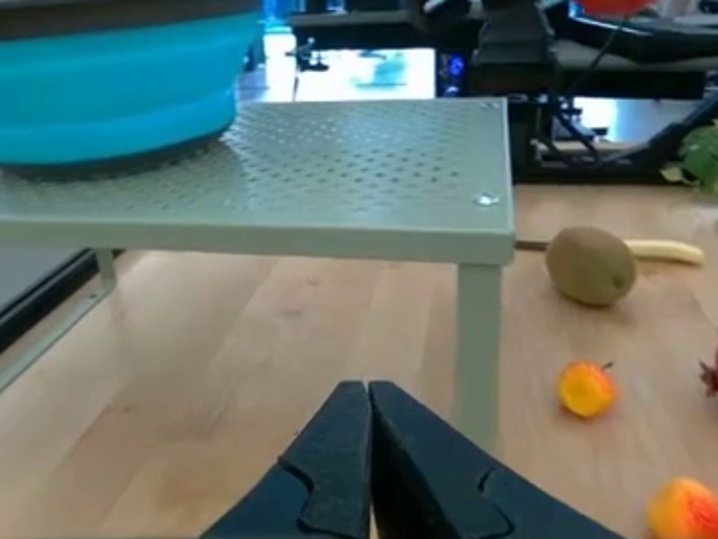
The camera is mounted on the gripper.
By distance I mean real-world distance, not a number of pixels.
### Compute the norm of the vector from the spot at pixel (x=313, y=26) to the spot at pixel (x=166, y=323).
From the spot at pixel (x=313, y=26) to the spot at pixel (x=166, y=323) it is 0.905 m.

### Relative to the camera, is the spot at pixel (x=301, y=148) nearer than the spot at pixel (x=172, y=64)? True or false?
False.

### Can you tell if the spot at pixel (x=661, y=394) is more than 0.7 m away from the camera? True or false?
False.

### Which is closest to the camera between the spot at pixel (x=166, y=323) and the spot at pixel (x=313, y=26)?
Between the spot at pixel (x=166, y=323) and the spot at pixel (x=313, y=26), the one closer to the camera is the spot at pixel (x=166, y=323).

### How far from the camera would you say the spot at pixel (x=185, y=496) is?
Along the camera's viewing axis, the spot at pixel (x=185, y=496) is 0.314 m out.

